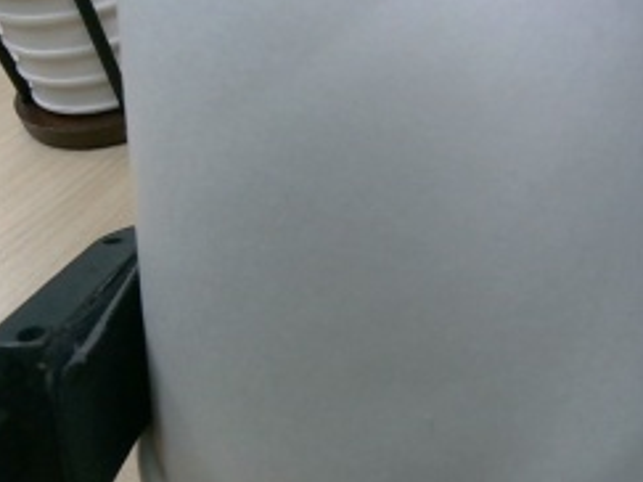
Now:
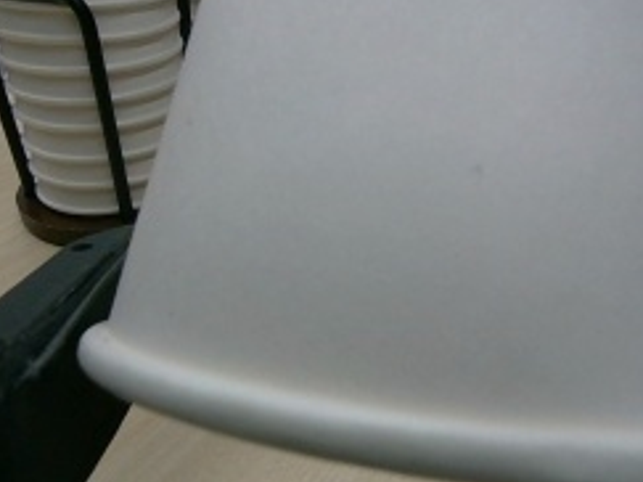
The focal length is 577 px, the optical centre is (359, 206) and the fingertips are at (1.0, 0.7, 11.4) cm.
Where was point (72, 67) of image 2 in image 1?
out of view
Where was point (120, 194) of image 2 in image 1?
[115, 86]
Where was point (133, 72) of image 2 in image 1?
out of view
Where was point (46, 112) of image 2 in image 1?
[20, 4]
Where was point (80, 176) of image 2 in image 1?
[71, 71]
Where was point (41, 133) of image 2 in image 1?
[21, 30]
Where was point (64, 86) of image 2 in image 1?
out of view
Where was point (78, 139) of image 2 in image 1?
[58, 30]
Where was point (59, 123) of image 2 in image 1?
[36, 14]
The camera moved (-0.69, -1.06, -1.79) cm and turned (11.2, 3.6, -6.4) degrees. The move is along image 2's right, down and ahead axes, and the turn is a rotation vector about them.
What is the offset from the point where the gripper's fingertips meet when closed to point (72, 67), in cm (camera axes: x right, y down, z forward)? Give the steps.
Match in image 1: out of view, so can't triangulate
Depth: about 24.4 cm
Right of the camera = (x - centre x) * depth / focal length = (72 - 359) * 24.4 / 577 = -12.1 cm
Down from the camera = (y - centre y) * depth / focal length = (67 - 206) * 24.4 / 577 = -5.9 cm
From the fingertips = (right, down, depth) - fingertips = (-12.1, -5.9, 24.4) - (1.0, 0.7, 11.4) = (-13.1, -6.6, 13.0) cm
Between the fingers? no
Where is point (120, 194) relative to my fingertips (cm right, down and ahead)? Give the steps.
Match in image 1: (115, 86)
Lens distortion: small
With the camera's turn undone = (115, 86) rotated by (-11.2, -3.6, 6.4) degrees = (87, 170)
Disparity in x = 87 - 120 = -33 px
Pixels from centre = 87 - 359 = -272 px
Depth = (focal length * move right - pixels from centre * move ahead) / disparity = (577 * (-0.69) - (-272) * (-1.79)) / (-33) = (-398.13 - 486.88) / (-33) = -885.01 / (-33) = 26.8 cm
Right of the camera = (x - centre x) * depth / focal length = (120 - 359) * 26.8 / 577 = -11.1 cm
Down from the camera = (y - centre y) * depth / focal length = (194 - 206) * 26.8 / 577 = -0.6 cm
From the fingertips = (right, down, depth) - fingertips = (-11.1, -0.6, 26.8) - (1.0, 0.7, 11.4) = (-12.1, -1.3, 15.4) cm
Between the fingers? no
